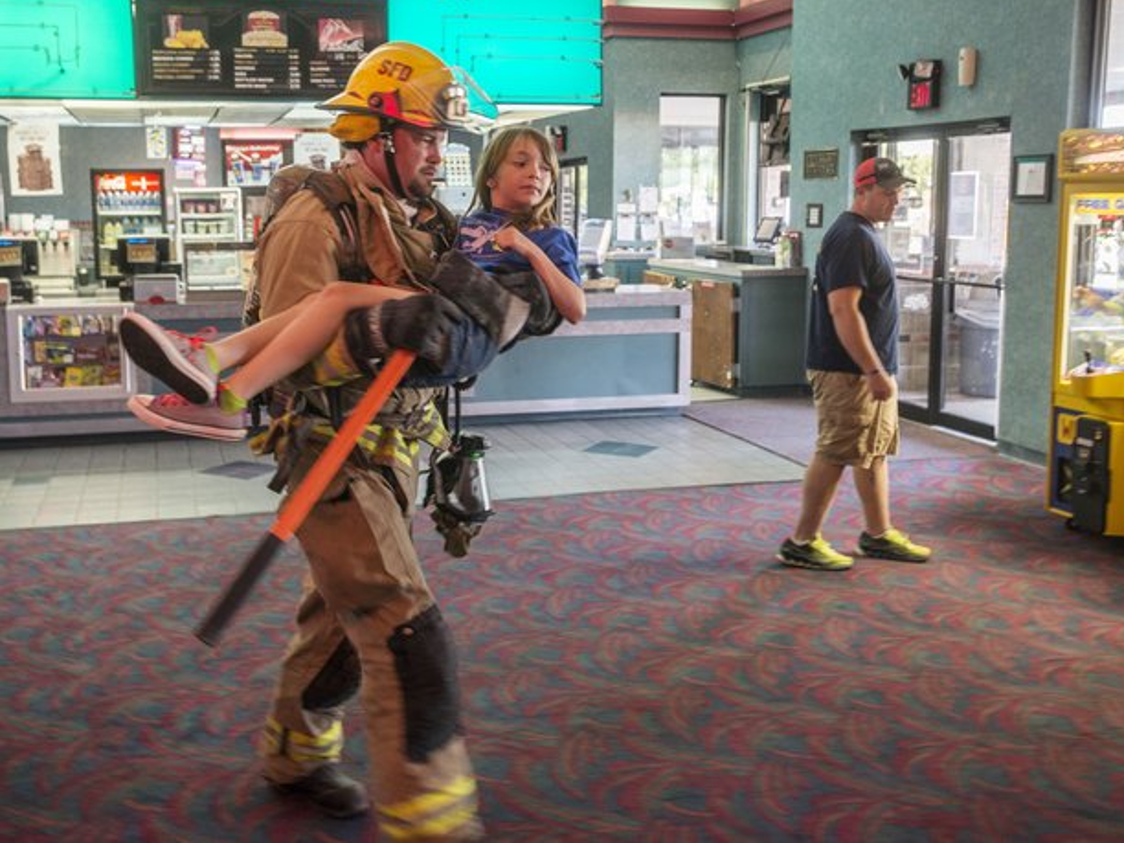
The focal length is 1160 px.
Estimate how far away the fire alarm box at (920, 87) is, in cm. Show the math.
Edge pixels: (920, 59), (920, 110)
Real size ≈ 33.2 cm
Size in pixels = 110 − 59 = 51 px
Depth = focal length × real size / size in pixels = 1160 × 33.2 / 51 = 755.1 cm
